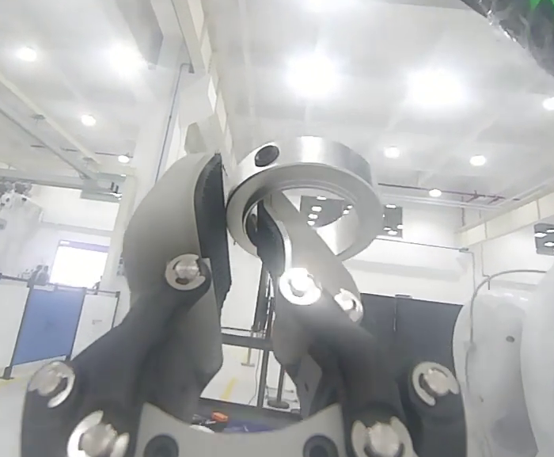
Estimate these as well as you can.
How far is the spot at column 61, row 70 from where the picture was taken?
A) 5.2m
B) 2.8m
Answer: A
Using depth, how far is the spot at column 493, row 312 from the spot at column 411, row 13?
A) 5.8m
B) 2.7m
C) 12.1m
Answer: A
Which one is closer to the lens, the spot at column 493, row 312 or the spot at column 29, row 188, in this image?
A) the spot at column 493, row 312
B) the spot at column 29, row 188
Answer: A
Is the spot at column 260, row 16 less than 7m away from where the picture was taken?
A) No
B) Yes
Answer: B
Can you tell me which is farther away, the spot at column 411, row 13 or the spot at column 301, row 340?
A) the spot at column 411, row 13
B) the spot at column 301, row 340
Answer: A
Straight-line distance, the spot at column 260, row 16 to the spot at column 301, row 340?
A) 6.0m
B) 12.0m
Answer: A
